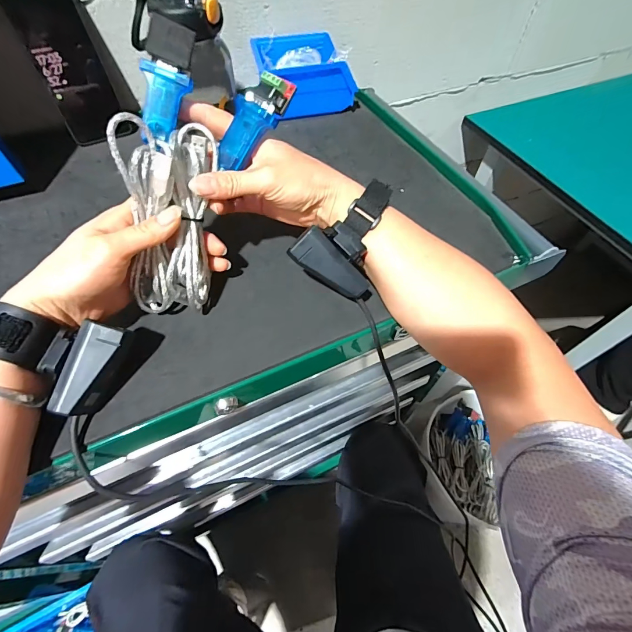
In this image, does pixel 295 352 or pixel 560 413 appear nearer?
pixel 560 413

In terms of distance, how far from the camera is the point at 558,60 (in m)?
0.850

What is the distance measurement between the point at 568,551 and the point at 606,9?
1165mm

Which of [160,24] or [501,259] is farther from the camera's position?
[501,259]

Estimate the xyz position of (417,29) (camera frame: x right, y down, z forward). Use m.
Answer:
(0.179, -0.505, 0.600)

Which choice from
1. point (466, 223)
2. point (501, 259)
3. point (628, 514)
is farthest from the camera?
point (466, 223)

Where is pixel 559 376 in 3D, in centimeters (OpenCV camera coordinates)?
(17.9, 4.5, 25.0)

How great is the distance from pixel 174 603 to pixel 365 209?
0.547 meters

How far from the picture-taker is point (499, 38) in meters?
0.682

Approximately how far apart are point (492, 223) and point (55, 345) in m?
0.433

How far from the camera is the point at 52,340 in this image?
244mm

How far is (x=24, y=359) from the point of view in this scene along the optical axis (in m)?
0.228

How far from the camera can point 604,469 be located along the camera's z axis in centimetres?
19.6

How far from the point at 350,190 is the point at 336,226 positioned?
0.038 m

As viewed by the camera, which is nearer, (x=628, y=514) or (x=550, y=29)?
(x=628, y=514)

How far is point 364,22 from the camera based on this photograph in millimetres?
548

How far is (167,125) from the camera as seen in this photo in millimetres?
267

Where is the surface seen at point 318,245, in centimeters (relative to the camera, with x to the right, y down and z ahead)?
(0.2, -5.7, 27.4)

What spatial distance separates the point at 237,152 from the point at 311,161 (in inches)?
2.35

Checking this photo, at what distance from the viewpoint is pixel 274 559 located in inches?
37.55

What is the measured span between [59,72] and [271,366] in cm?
45.5

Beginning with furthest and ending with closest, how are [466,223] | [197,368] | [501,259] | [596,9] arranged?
1. [596,9]
2. [466,223]
3. [501,259]
4. [197,368]

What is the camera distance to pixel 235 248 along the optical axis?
1.211 feet
